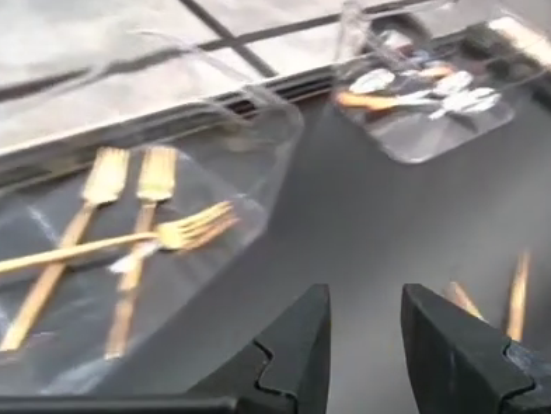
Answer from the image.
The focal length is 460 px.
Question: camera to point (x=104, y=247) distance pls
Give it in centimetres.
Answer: 35.7

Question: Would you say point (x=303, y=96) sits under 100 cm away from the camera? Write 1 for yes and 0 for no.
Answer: 1

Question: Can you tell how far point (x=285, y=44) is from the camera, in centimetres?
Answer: 227.7

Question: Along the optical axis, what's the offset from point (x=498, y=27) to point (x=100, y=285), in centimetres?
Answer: -39.1

